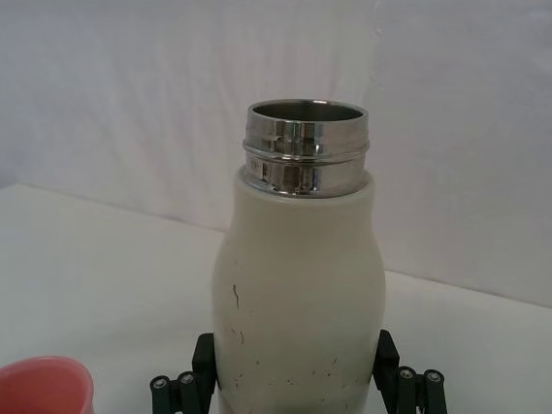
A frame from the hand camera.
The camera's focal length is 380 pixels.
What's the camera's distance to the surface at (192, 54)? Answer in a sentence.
The surface at (192, 54) appears at a camera distance of 42.5 centimetres.

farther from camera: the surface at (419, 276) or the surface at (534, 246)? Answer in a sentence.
Looking at the surface at (419, 276) and the surface at (534, 246), the one further back is the surface at (419, 276).

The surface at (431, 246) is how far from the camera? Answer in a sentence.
The surface at (431, 246) has a depth from the camera of 40.2 centimetres.

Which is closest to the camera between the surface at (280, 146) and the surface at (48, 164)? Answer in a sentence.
Checking the surface at (280, 146) against the surface at (48, 164), the one with less depth is the surface at (280, 146).

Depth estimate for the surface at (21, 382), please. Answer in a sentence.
The distance between the lens and the surface at (21, 382) is 20.4 centimetres.

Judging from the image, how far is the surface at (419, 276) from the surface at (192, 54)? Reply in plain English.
Straight-line distance, the surface at (419, 276) to the surface at (192, 54): 35.2 centimetres.

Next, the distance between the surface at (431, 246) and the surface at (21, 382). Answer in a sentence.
The 3D distance between the surface at (431, 246) and the surface at (21, 382) comes to 36.6 centimetres.

